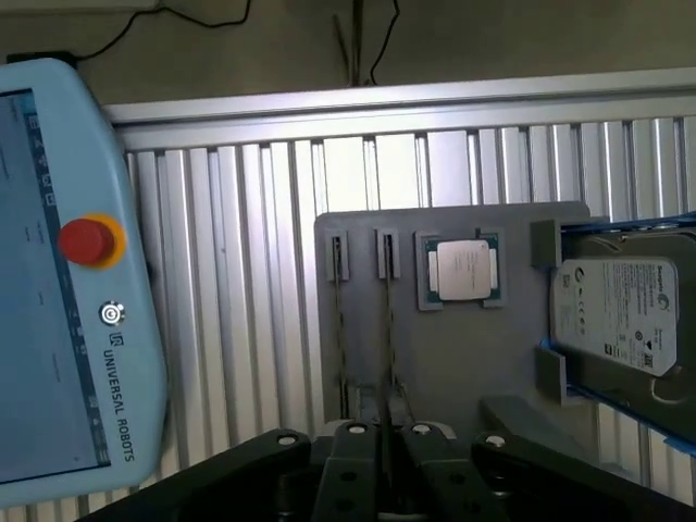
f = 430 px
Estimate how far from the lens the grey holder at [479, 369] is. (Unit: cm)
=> That's 32.1 cm.
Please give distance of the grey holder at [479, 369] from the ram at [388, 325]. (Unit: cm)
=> About 7.6 cm, straight-line.
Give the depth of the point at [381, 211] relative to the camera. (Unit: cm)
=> Looks like 31.8 cm.
